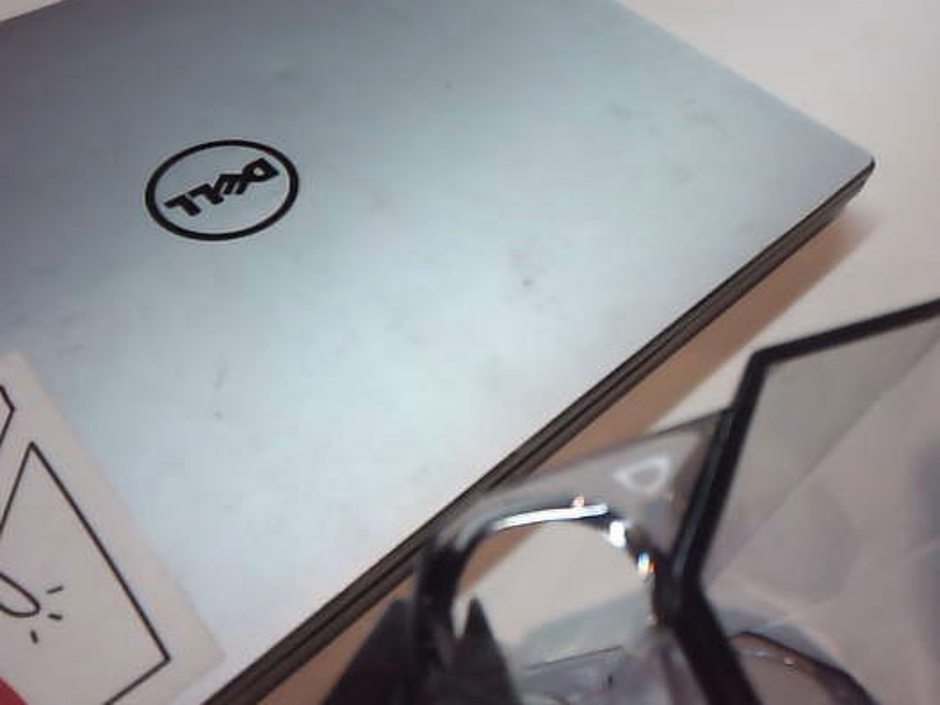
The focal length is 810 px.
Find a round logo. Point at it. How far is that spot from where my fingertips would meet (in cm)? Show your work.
Where the fingertips would meet: at (434, 632), depth: about 9.5 cm
Round logo: at (223, 189), depth: about 22.5 cm
Ahead = object depth - fingertip depth = 22.5 - 9.5 = 13.0 cm
Right of the fingertips: about -7.1 cm
Down from the fingertips: about -7.1 cm
Total distance = sqrt(ahead^2 + right^2 + down^2) = sqrt(13.0^2 + (-7.1)^2 + (-7.1)^2) = 16.4 cm
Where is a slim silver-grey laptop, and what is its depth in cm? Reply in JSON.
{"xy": [330, 207], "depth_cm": 22.3}
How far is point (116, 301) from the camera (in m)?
0.198
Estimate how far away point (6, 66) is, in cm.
25.1
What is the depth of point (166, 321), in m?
0.195
